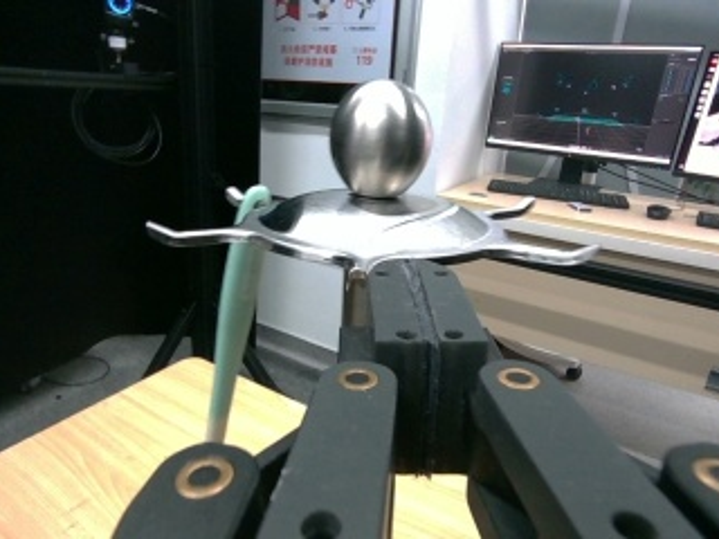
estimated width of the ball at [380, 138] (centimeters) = 3.1
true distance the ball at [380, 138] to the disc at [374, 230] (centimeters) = 2.8
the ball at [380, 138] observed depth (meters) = 0.145
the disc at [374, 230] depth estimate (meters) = 0.142
